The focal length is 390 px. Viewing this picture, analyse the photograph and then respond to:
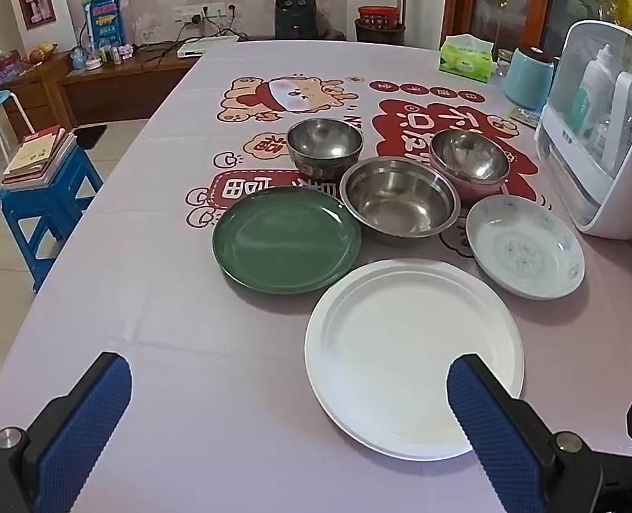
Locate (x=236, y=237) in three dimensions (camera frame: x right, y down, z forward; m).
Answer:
(-0.098, -0.024, 0.475)

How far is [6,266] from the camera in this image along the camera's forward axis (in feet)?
4.608

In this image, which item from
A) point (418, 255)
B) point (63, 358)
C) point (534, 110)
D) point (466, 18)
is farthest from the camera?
point (466, 18)

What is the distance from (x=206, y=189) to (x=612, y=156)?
0.589m

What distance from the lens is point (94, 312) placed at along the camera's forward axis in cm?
40.4

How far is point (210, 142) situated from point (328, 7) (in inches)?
71.59

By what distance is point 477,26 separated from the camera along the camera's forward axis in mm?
1384

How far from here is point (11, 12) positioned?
6.405ft

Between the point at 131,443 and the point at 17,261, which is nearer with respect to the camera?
the point at 131,443

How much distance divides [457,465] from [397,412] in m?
0.080

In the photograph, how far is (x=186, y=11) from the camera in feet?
6.417

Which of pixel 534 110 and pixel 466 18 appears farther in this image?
pixel 466 18

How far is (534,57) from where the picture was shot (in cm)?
68.8

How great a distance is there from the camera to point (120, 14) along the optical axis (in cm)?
192.0

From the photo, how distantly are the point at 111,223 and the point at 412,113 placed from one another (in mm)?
575

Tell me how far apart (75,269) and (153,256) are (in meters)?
0.114

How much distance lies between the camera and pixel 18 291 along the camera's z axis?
4.357ft

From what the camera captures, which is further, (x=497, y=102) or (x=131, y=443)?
(x=497, y=102)

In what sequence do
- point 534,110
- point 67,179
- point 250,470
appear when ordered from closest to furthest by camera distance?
point 250,470, point 534,110, point 67,179

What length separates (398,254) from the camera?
0.474m

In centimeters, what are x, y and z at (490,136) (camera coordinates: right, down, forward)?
(33.9, -22.7, 67.2)

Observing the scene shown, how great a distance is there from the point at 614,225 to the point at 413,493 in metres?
0.468

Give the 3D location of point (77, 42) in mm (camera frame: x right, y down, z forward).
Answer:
(-1564, -1442, 1959)
